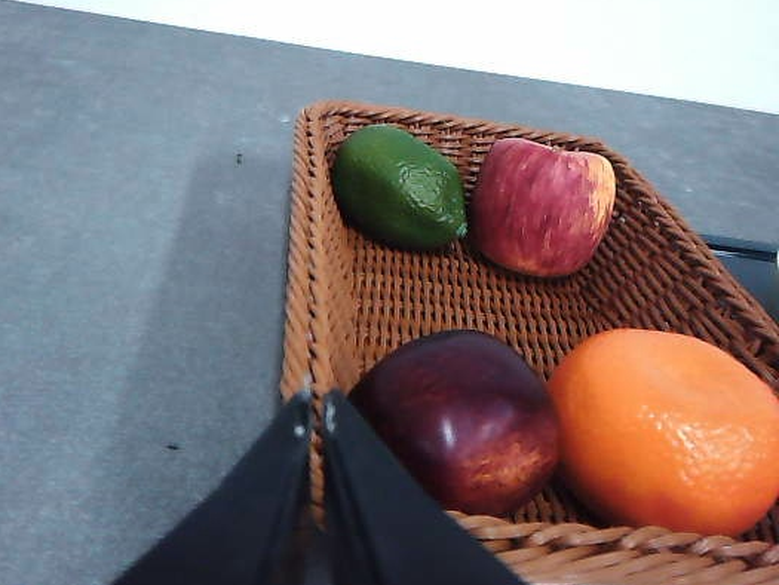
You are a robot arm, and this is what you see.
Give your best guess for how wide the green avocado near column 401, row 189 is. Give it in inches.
From the image, the width of the green avocado near column 401, row 189 is estimated at 2.3 inches.
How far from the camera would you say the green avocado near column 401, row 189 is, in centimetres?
From the lens, the green avocado near column 401, row 189 is about 34.7 centimetres away.
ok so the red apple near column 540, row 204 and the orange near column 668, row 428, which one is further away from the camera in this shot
Between the red apple near column 540, row 204 and the orange near column 668, row 428, the more distant from the lens is the red apple.
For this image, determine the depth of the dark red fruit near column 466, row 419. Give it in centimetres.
The depth of the dark red fruit near column 466, row 419 is 19.8 centimetres.
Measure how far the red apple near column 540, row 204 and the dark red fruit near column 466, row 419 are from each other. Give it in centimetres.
The estimated distance from the dark red fruit near column 466, row 419 to the red apple near column 540, row 204 is 16.5 centimetres.
